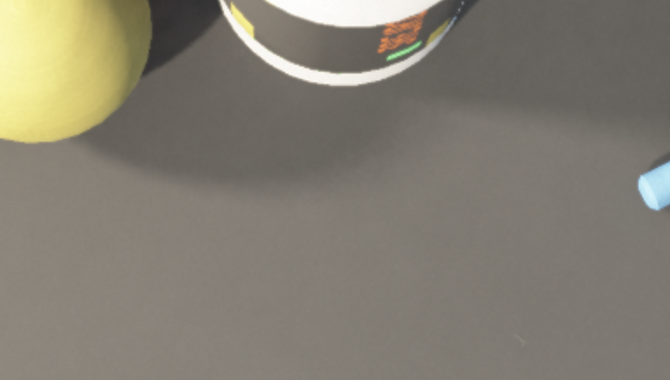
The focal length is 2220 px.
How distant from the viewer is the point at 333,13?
0.36 metres

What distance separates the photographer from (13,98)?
15.61 inches

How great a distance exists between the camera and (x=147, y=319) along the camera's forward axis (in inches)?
16.89

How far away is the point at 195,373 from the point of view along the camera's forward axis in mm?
428

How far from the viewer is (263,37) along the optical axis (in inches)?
16.09

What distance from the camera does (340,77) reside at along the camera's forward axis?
42.5 centimetres

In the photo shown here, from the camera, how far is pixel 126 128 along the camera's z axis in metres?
0.43

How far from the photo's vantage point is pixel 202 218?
0.43 metres

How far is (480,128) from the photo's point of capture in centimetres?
43.4
